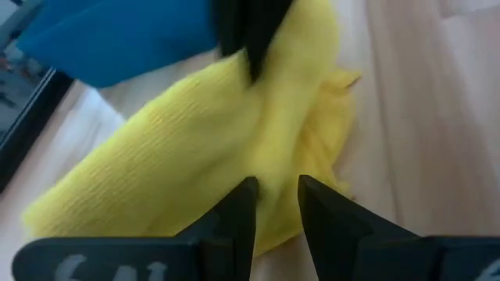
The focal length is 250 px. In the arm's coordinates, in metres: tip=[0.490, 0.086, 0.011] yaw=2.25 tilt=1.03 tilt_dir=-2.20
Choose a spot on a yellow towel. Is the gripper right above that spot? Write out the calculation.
Yellow towel: at (275, 159)
Spot straight below the gripper: (275, 187)
Gap right in the image ≈ 0.003 m
Gap up in the image ≈ 0.007 m
Image right, in the arm's axes = (cos(yaw), sin(yaw)) = (cos(2.25), sin(2.25)) = (-0.628, 0.778)
Image up, in the arm's axes = (-sin(yaw), cos(yaw)) = (-0.778, -0.628)
Move = gap right × image right + gap up × image up = 0.003 × (-0.628, 0.778) + 0.007 × (-0.778, -0.628) = (-0.007, -0.002) m
Goal = tip + move = (0.490, 0.086) + (-0.007, -0.002) = (0.483, 0.084) m
Distance to move = √((-0.007)² + (-0.002)²) = 0.007 m
Lined up (within 0.02 m)? 0.007 < 0.02, so yes
